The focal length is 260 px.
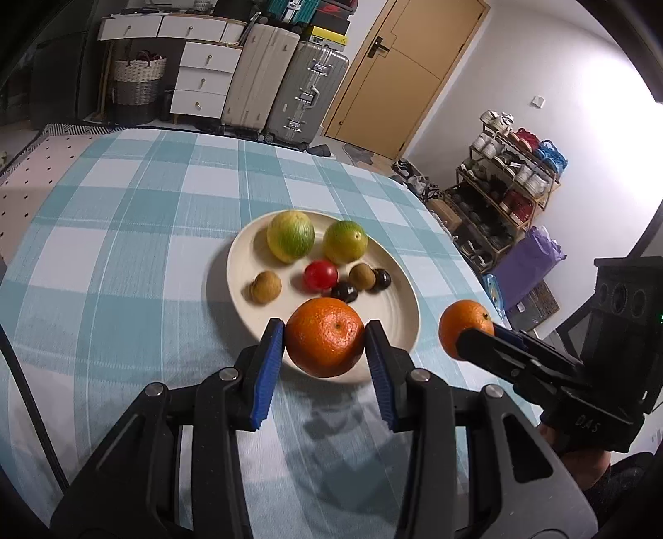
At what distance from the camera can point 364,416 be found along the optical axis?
0.210m

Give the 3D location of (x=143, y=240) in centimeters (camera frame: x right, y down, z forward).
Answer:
(-20.2, -2.3, 23.1)

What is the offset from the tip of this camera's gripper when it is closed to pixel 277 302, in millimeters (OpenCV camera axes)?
(-49, 8, 124)

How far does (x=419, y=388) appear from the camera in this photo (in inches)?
2.75

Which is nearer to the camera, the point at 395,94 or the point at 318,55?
the point at 318,55

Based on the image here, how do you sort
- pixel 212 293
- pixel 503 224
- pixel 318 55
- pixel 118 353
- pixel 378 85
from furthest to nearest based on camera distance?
1. pixel 378 85
2. pixel 503 224
3. pixel 318 55
4. pixel 212 293
5. pixel 118 353

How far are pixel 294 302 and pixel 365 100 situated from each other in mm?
2526

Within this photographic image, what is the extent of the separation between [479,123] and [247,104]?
2.074 metres

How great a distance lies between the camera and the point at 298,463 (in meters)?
0.156

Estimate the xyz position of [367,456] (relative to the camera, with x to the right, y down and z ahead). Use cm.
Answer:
(3.9, 17.8, 18.0)

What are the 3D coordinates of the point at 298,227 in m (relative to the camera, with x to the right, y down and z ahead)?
(-0.028, -0.036, 0.268)

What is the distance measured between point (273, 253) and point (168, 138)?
1.144 feet

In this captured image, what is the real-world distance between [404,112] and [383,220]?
2.487 metres

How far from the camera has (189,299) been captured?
21.5 centimetres

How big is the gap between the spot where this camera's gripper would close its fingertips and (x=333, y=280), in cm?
14.2

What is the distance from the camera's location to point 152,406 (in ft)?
0.182

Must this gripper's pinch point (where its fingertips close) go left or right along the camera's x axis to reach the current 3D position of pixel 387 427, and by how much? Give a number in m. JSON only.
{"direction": "right", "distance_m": 0.062}

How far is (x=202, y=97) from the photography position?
1.328 meters

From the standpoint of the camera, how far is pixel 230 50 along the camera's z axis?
1.123 metres

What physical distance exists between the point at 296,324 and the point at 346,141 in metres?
2.699

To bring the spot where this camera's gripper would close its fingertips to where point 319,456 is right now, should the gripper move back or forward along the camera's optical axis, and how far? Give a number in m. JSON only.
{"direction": "forward", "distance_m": 0.036}

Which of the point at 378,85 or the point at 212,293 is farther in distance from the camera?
the point at 378,85

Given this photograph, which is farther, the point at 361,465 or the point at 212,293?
the point at 212,293

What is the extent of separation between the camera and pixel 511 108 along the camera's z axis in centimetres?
153.7

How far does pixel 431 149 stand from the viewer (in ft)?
7.910

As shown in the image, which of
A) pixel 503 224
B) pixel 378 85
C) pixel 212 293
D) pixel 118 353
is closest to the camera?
pixel 118 353

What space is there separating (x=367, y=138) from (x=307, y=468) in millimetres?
2811
